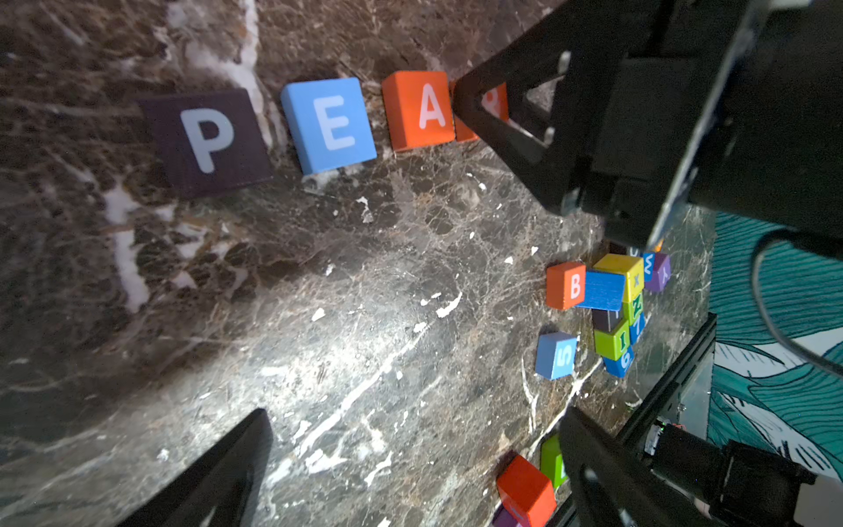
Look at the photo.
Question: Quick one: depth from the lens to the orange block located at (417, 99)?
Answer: I'd estimate 5 in.

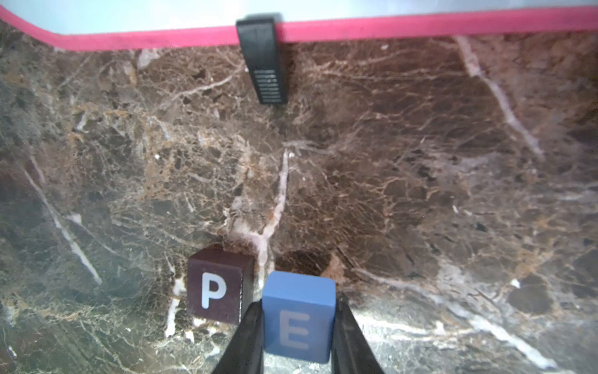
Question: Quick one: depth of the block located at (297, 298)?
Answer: I'd estimate 3 in.

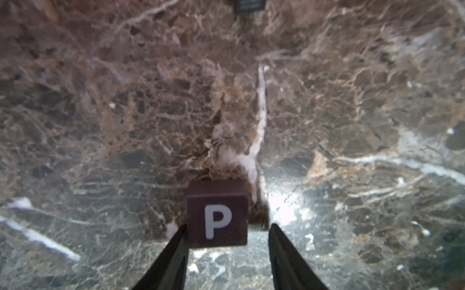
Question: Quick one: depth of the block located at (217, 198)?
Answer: I'd estimate 3 in.

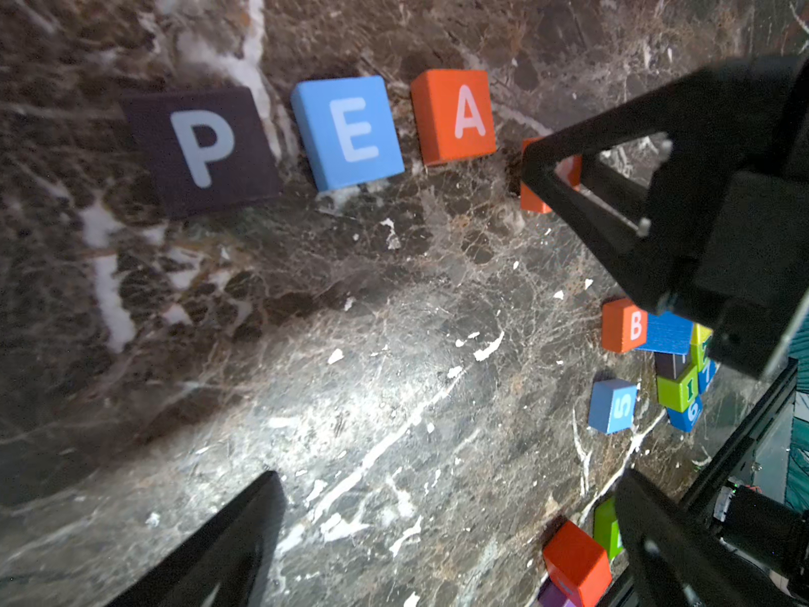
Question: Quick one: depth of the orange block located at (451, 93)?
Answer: I'd estimate 5 in.

